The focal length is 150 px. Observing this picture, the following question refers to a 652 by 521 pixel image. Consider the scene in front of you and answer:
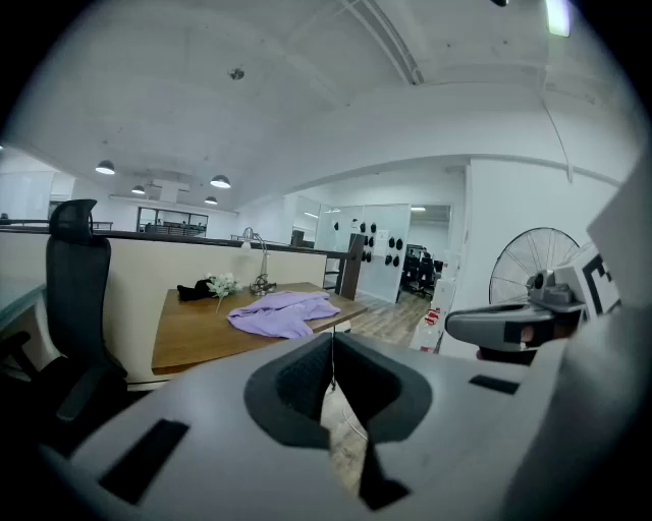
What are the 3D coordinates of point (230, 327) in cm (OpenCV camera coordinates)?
(-36.6, 25.6, 48.2)

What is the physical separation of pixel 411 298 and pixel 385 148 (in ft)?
12.150

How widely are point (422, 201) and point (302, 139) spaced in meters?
2.880

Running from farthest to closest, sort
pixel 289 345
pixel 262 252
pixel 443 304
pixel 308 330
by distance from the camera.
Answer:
pixel 443 304
pixel 262 252
pixel 308 330
pixel 289 345

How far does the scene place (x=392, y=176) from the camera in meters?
3.408

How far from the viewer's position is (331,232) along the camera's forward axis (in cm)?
459.9

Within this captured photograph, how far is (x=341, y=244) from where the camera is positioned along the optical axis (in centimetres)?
446.7

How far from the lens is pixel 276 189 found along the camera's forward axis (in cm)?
326.2

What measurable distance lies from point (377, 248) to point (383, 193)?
1418 mm

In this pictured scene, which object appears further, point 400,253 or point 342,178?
point 400,253

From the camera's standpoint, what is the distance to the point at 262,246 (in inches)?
33.90

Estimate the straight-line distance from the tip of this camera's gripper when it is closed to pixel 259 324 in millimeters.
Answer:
529

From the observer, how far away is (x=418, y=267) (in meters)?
3.911

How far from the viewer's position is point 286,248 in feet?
3.778

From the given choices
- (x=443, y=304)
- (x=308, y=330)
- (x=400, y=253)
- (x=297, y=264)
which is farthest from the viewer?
(x=400, y=253)

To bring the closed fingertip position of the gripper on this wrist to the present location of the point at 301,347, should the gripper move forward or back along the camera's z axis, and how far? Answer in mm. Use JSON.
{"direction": "back", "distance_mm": 26}

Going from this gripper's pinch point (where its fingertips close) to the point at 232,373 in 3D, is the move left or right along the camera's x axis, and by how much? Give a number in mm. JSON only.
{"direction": "left", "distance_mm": 49}

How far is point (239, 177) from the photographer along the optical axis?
12.369 ft

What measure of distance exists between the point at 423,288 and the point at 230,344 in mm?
4855

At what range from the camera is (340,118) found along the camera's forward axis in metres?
1.982

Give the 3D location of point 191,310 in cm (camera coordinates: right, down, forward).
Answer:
(-58.1, 22.2, 49.5)

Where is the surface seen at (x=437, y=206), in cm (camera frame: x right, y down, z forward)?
(236.7, -114.9, 288.3)

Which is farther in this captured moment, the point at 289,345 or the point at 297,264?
the point at 297,264

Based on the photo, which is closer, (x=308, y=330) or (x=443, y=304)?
(x=308, y=330)

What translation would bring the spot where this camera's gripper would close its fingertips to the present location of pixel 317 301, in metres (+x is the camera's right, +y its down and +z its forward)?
(-0.076, 0.185, 0.707)

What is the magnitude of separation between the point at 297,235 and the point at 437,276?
364.3 cm

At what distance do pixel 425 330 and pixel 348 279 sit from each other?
1053mm
